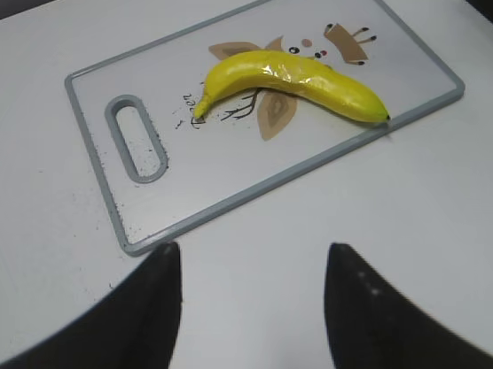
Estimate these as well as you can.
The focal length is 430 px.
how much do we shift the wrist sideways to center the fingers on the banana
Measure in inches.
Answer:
1.3 to the right
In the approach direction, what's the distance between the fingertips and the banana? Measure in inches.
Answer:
12.2
